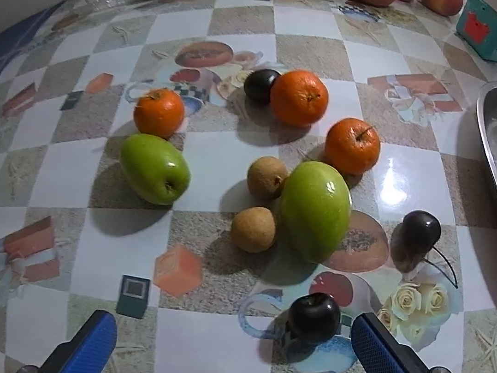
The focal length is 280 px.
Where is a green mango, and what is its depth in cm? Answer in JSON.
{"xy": [315, 197], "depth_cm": 13.6}
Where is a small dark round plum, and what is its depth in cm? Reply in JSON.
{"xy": [258, 84], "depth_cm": 18.2}
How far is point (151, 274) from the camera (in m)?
0.165
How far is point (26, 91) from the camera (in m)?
0.243
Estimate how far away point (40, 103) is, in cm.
23.2
